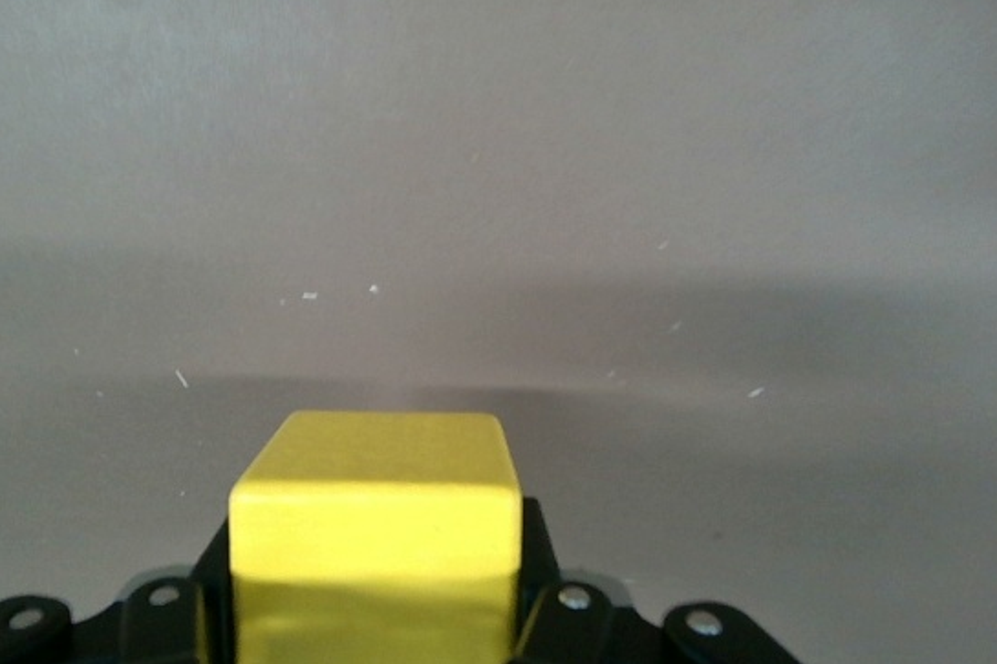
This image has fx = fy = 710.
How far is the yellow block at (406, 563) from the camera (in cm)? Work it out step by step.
Physical size ≈ 4.8 cm
Edges: (231, 563), (518, 563)
Size in the image = 518 - 231 = 287 px
Depth = focal length × physical size / size in the image = 710 × 4.8 / 287 = 11.9 cm
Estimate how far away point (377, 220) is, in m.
0.230
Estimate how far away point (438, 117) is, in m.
0.225
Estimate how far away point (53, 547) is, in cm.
25.4
